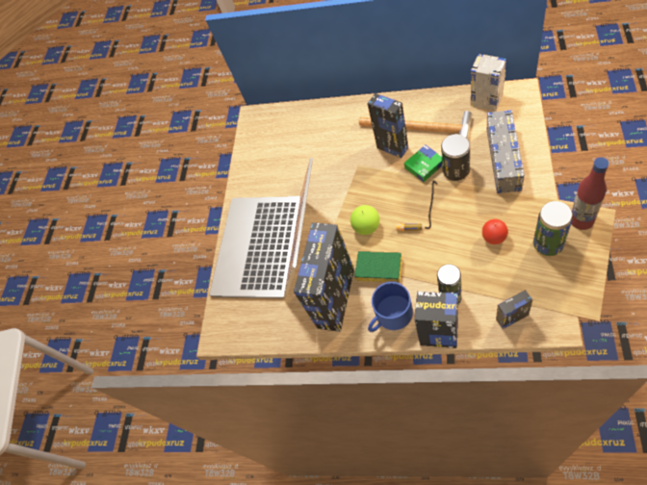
I want to know how far the hammer near <433, 125> is from the mug near <390, 306>.
A) 0.55 meters B) 0.37 meters
=> A) 0.55 meters
I want to know how far the box near <436, 319> is from point <464, 141>.
A) 0.50 meters B) 0.11 meters C) 0.05 meters D) 0.24 meters
=> A) 0.50 meters
I want to know how far point <210, 208> is from point <375, 363>.
A) 2.92 meters B) 1.82 meters C) 0.70 meters D) 1.13 meters
=> D) 1.13 meters
I want to know how far point <478, 67> is from point <560, 169>.
A) 2.19 meters B) 1.16 meters
=> B) 1.16 meters
